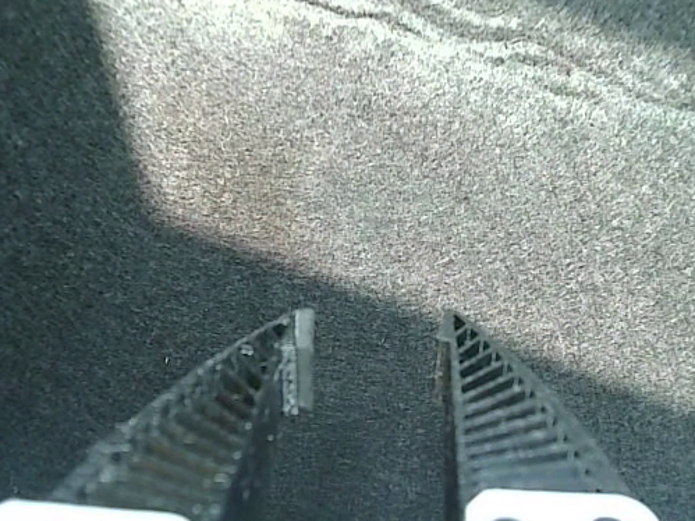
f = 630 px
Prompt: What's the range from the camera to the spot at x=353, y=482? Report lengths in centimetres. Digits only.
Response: 19.1

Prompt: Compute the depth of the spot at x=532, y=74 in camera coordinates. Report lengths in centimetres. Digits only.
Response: 17.5

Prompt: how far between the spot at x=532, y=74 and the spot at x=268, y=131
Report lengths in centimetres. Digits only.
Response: 7.6

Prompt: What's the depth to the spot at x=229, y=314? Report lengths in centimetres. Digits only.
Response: 18.6

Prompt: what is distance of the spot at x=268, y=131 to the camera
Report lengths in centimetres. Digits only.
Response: 17.9

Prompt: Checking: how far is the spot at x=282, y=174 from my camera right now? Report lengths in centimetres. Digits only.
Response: 18.0

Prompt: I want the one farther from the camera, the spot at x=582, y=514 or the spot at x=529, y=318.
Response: spot at x=529, y=318

